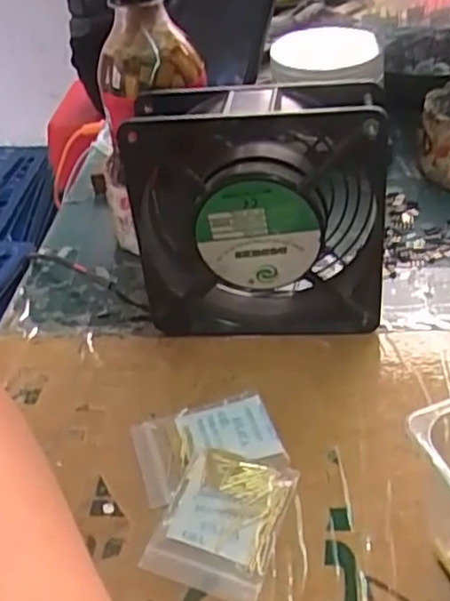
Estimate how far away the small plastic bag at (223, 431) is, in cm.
30.5
